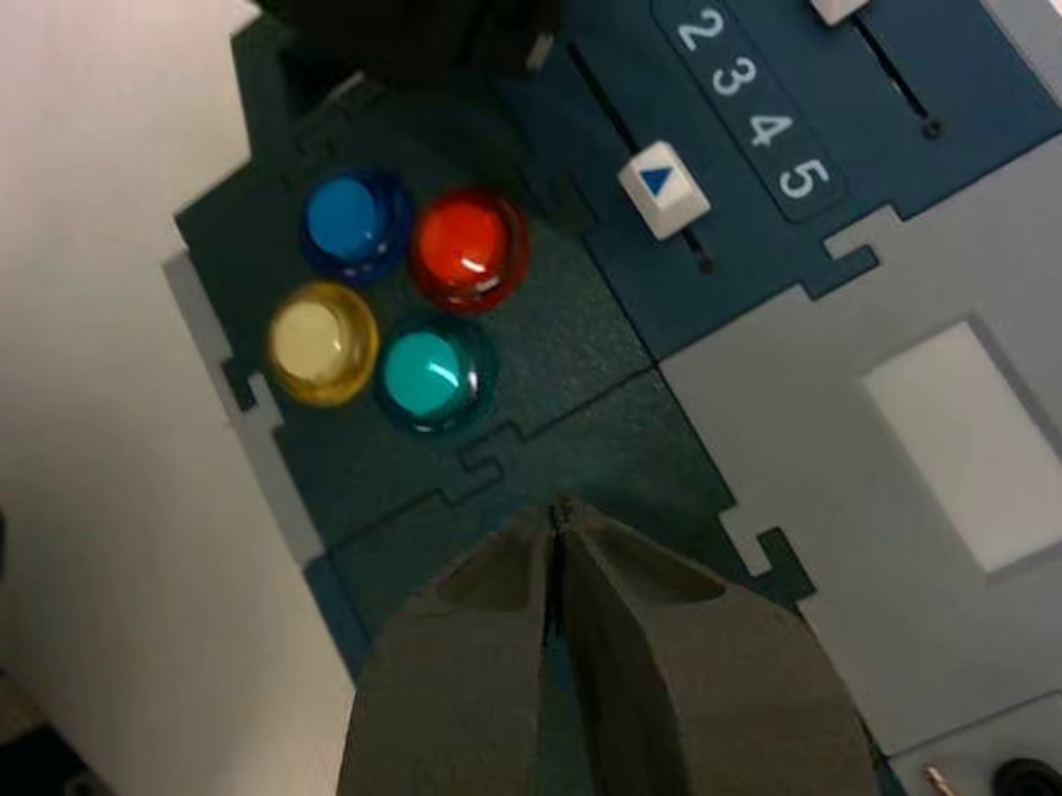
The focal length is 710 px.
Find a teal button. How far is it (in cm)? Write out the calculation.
Position in the image: (422, 374)
Edges: (394, 343), (451, 400)
Size in pixels = √((451 - 394)² + (400 - 343)²) = 81 px
Actual size ≈ 2.0 cm
Depth = focal length · actual size / size in pixels = 710 · 2.0 / 81 = 17.5 cm
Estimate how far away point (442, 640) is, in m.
0.078
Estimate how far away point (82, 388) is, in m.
0.319
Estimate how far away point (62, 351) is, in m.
0.324
